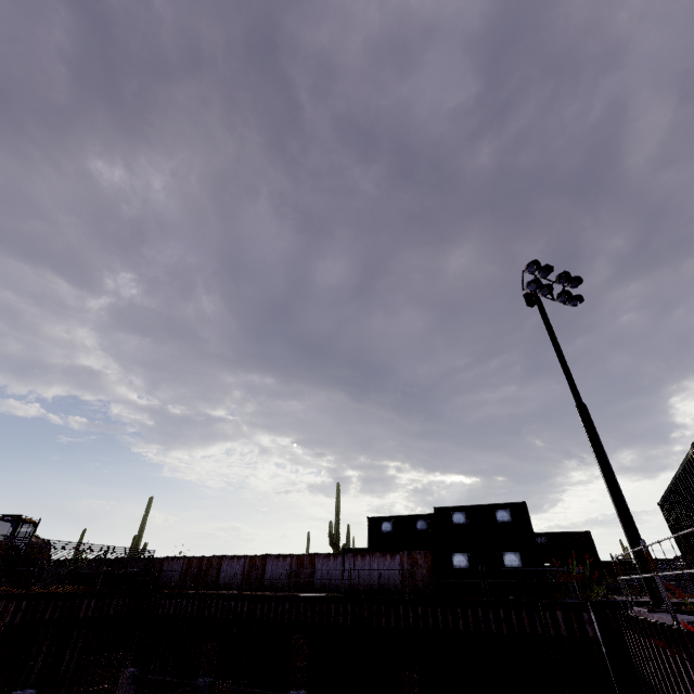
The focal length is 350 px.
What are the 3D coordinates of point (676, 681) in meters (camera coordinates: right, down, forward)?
(6.17, 6.27, 6.51)

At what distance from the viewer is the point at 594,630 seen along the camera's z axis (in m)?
15.4

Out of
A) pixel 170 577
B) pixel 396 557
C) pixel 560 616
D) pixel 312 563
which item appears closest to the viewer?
pixel 560 616

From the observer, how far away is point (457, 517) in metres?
24.0

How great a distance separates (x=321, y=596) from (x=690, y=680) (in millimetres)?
18606

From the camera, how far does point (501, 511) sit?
76.0ft

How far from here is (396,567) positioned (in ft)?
71.1

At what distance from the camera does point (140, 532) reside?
4159cm

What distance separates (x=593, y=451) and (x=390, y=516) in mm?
20345

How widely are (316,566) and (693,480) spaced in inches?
895

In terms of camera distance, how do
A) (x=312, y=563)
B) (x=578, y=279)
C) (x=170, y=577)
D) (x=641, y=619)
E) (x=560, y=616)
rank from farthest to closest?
(x=170, y=577) > (x=312, y=563) > (x=560, y=616) > (x=578, y=279) > (x=641, y=619)

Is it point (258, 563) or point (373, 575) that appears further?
point (258, 563)

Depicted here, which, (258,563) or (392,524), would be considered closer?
(258,563)

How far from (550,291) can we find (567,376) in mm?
3607

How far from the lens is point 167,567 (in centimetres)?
2811

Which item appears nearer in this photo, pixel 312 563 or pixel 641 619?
pixel 641 619

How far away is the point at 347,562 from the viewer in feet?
75.4

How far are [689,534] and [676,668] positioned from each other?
10.0ft

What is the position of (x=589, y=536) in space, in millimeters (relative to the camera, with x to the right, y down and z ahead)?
(23703, 18507, 33938)

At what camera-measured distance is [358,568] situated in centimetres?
2252

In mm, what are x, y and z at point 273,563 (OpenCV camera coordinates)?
(-5244, 15498, 24859)

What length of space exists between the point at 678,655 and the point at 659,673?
2.07 meters

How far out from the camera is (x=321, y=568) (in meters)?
23.4
